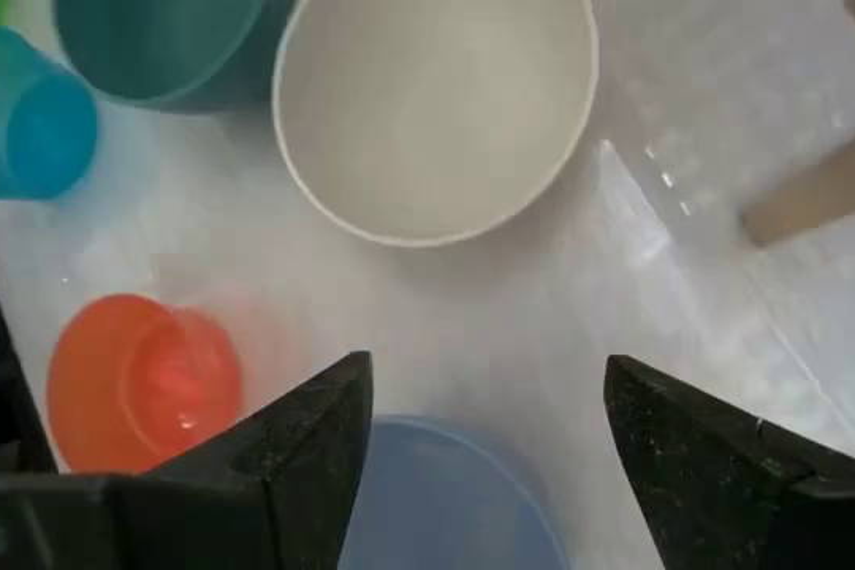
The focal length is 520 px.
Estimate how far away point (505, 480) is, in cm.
27.5
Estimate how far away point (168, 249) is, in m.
0.349
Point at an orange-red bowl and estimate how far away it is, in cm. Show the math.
Pixel: (144, 380)
Edge pixels: (46, 383), (241, 383)
Size in pixels = 241 - 46 = 195 px
Physical size ≈ 11.8 cm
Depth = focal length × physical size / size in pixels = 520 × 11.8 / 195 = 31.5 cm
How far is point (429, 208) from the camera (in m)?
0.272
